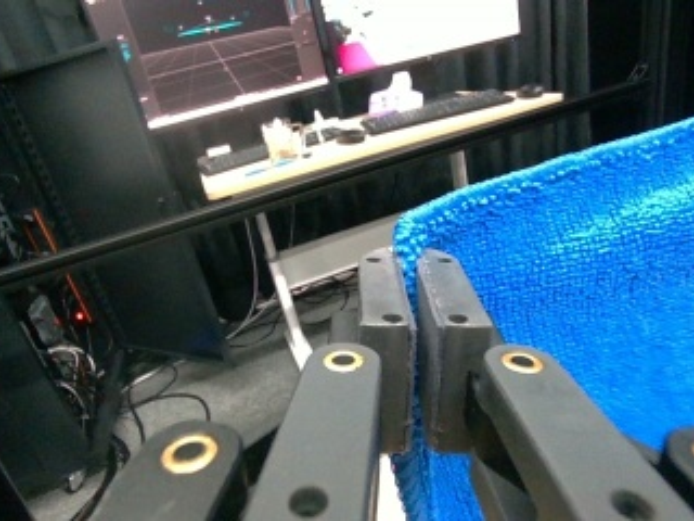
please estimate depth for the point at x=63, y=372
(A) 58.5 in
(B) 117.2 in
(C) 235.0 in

A

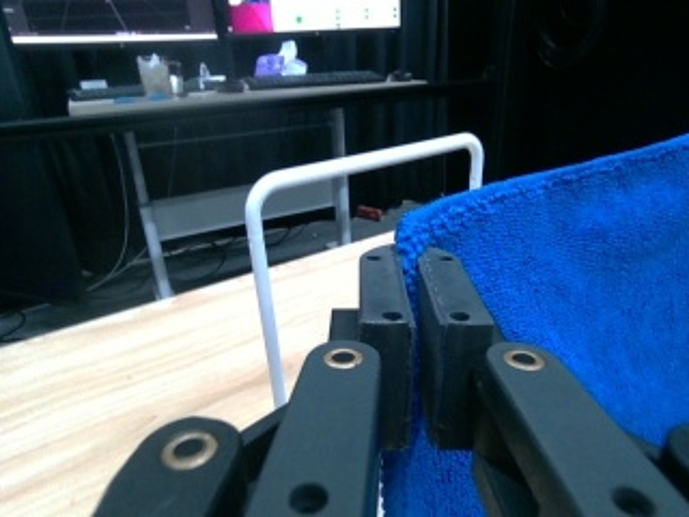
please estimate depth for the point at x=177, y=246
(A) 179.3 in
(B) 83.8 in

B

